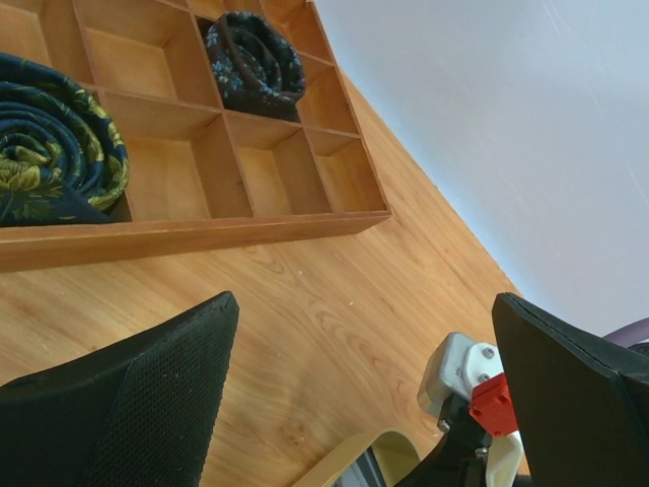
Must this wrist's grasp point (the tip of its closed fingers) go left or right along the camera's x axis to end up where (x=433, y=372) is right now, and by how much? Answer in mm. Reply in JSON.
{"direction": "right", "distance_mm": 37}

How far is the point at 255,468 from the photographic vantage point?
0.29m

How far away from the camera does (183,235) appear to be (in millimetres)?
275

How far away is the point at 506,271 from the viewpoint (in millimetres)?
748

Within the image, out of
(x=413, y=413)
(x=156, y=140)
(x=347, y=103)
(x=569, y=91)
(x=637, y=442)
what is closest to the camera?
(x=637, y=442)

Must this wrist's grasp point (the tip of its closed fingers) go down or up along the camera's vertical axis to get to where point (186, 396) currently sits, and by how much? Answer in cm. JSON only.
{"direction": "down", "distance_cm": 1.8}

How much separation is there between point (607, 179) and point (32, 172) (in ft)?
2.16

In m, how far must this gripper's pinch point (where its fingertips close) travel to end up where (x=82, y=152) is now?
0.18

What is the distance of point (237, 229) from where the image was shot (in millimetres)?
302

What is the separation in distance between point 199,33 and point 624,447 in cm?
35.6

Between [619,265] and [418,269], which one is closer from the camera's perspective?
[418,269]

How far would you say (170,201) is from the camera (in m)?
0.32

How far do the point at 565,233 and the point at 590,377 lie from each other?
26.62 inches

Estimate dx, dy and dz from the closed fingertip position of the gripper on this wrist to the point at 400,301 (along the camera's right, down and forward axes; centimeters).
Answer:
(6.9, 4.4, 32.7)

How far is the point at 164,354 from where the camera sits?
0.10 m

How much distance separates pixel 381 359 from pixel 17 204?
0.32 metres

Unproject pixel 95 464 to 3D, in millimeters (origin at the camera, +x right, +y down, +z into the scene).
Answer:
(-38, 37, 77)

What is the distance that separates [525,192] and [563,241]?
11.9 centimetres

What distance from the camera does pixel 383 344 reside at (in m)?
0.43

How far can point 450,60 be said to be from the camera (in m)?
0.55

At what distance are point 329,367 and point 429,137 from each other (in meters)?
0.40

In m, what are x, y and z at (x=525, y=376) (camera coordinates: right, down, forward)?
(0.055, 0.037, 0.115)

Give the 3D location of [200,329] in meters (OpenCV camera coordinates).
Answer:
(-0.033, 0.023, 0.120)

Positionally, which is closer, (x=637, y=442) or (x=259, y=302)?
(x=637, y=442)

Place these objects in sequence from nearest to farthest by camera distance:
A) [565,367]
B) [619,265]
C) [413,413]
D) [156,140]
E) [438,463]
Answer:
[565,367]
[438,463]
[156,140]
[413,413]
[619,265]

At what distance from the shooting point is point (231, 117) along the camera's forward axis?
0.33 metres

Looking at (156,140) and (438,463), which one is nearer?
(438,463)
